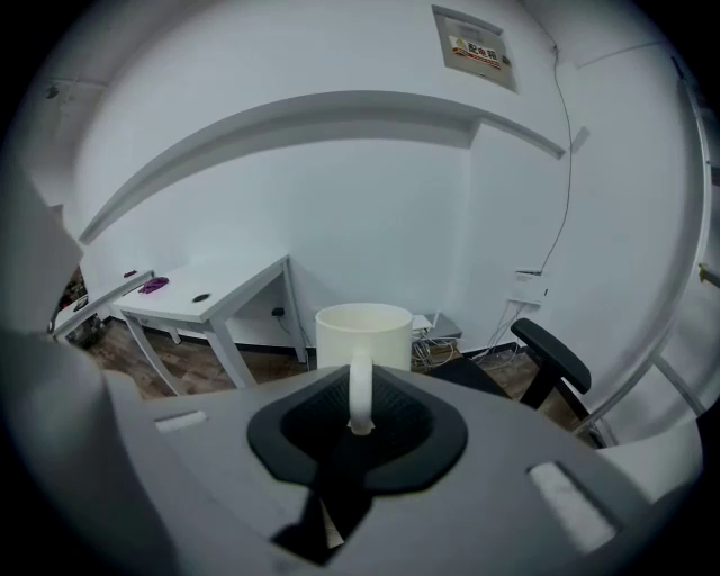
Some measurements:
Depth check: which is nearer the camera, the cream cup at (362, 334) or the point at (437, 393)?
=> The point at (437, 393).
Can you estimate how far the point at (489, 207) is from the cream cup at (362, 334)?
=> 95.8 cm.
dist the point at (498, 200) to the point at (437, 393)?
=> 100.7 cm.
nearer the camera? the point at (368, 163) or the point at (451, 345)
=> The point at (368, 163).
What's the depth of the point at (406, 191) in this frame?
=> 72.3 cm.
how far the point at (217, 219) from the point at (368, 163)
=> 87.1 cm.
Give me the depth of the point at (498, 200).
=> 67.5 cm.
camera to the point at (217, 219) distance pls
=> 75.5 cm.
